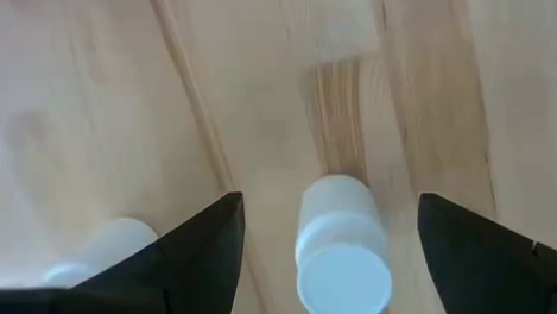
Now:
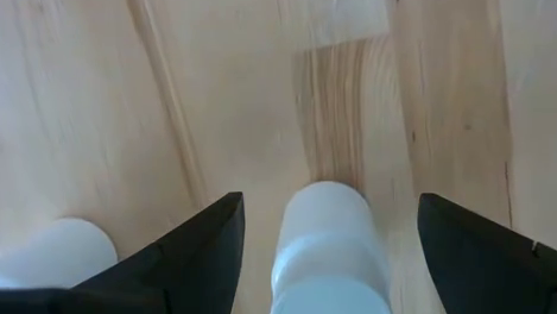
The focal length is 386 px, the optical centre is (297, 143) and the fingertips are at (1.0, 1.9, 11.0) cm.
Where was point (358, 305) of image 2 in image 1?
[364, 269]
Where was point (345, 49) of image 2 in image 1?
[343, 64]
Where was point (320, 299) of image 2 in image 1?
[335, 265]
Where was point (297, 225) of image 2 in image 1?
[313, 210]
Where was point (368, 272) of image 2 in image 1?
[372, 243]
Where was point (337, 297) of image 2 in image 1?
[348, 264]
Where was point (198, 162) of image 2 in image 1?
[227, 165]
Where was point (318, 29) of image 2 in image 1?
[321, 49]
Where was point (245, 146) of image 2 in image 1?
[265, 149]
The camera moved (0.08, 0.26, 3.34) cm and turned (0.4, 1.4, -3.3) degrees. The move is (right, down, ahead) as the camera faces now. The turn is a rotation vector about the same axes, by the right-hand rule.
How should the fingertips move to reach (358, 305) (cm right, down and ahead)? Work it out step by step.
Match in image 1: (364, 269)
Lens distortion: small
Corrected for the turn = (364, 269) rotated by (-0.4, -1.4, 3.3) degrees = (347, 275)
Parallax in y = 275 - 305 = -30 px
Pixels from centre = 275 - 143 = 132 px
Depth = (focal length · move down - pixels from centre · move ahead) / parallax = (386 · 0.26 - 132 · 3.34) / (-30) = (100.36 - 440.88) / (-30) = -340.52 / (-30) = 11.4 cm
Right of the camera = (x - centre x) · depth / focal length = (358 - 297) · 11.4 / 386 = 1.8 cm
Down from the camera = (y - centre y) · depth / focal length = (305 - 143) · 11.4 / 386 = 4.8 cm
From the fingertips = (right, down, depth) - fingertips = (1.8, 4.8, 11.4) - (1.0, 1.9, 11.0) = (0.8, 2.9, 0.4) cm
Between the fingers? no
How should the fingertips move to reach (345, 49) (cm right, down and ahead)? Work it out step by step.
Match in image 1: (343, 64)
Lens distortion: small
Corrected for the turn = (343, 64) rotated by (-0.4, -1.4, 3.3) degrees = (338, 70)
Parallax in y = 70 - 49 = 21 px
Pixels from centre = 70 - 143 = -73 px
Depth = (focal length · move down - pixels from centre · move ahead) / parallax = (386 · 0.26 - (-73) · 3.34) / 21 = (100.36 - (-243.82)) / 21 = 344.18 / 21 = 16.4 cm
Right of the camera = (x - centre x) · depth / focal length = (345 - 297) · 16.4 / 386 = 2.0 cm
Down from the camera = (y - centre y) · depth / focal length = (49 - 143) · 16.4 / 386 = -4.0 cm
From the fingertips = (right, down, depth) - fingertips = (2.0, -4.0, 16.4) - (1.0, 1.9, 11.0) = (1.0, -5.9, 5.4) cm
Between the fingers? no
